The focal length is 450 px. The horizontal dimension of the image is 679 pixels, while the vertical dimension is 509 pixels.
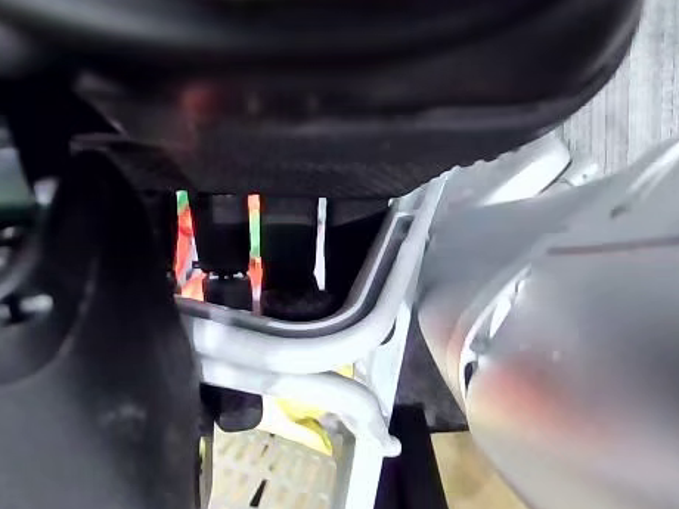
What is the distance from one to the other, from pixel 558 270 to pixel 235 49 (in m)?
0.095

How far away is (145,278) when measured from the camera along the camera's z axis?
0.055m

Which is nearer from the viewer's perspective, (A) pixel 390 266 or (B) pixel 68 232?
(B) pixel 68 232

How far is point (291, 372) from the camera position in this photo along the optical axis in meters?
0.080

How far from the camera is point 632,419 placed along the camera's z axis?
0.270ft

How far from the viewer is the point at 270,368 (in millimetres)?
79

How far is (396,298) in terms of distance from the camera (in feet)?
0.297

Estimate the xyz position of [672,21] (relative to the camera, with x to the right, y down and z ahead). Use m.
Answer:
(0.396, -0.278, 0.566)

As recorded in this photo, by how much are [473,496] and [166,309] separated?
0.428 m

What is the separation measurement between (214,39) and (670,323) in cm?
8.8

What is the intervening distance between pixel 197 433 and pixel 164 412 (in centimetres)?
1.3

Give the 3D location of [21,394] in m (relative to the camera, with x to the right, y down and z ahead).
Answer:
(-0.032, 0.014, 0.043)

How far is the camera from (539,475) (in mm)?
100

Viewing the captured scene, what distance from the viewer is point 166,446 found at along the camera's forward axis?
0.061m

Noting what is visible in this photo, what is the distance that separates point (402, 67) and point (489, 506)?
0.439 meters

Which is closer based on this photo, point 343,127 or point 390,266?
point 343,127

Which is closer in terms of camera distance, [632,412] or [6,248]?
[6,248]

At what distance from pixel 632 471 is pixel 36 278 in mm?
96

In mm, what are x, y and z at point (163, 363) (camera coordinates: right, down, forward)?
(-24, 15, 58)

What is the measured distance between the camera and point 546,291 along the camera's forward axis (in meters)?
0.110

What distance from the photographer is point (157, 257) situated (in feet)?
0.192
